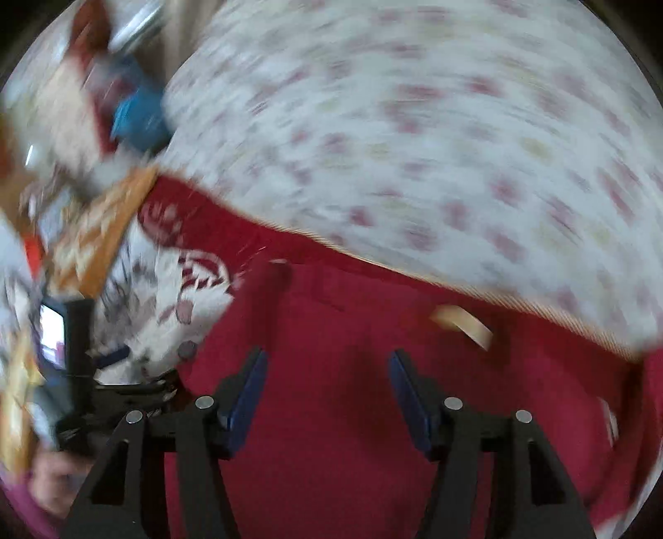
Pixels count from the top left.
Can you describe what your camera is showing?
Two black gripper fingers with blue pads are over a dark red cloth, with pale floral fabric behind it and a blurry clutter of patterned textiles and a hand near a device with a lit screen on the left.
Which has more distance from the camera: the point at column 410, row 458 or the point at column 254, row 108?
the point at column 254, row 108
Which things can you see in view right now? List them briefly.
Red cloth, floral fabric, patterned textiles, gripper fingers, a handheld device, part of a hand.
does the point at column 534, row 300 sit further than 0.1 m away from the lens
Return a boolean.
true
Which of these two is further from the camera: the red garment @ column 352, row 415, the point at column 399, row 128?
the point at column 399, row 128
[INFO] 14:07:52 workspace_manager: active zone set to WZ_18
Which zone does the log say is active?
The active zone is WZ_18.
